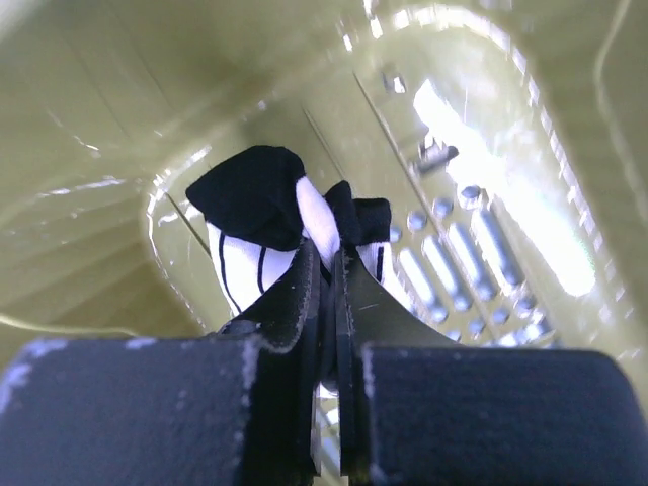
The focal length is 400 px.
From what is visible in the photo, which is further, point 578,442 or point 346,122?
point 346,122

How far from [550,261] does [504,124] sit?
8.0 centimetres

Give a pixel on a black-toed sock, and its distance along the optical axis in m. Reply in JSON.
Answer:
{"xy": [253, 197], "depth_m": 0.140}

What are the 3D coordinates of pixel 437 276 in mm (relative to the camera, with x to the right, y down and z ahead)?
(63, 21, 234)

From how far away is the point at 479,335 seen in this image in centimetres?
24.0

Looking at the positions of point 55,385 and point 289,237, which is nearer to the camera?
point 55,385

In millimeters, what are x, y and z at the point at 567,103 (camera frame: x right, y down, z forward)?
(113, -65, 190)

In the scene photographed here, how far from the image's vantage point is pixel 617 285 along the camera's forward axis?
21.8 centimetres

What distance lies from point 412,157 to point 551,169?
0.07 m

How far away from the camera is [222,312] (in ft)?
0.81

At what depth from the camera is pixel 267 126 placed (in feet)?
0.71

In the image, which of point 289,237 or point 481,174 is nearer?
point 289,237

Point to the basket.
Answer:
(101,122)

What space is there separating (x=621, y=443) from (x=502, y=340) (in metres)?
0.22

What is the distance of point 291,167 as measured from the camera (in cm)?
14.0

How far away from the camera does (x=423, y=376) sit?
0.03 m

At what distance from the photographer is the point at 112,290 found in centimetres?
21.2

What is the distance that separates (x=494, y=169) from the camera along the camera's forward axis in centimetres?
21.2
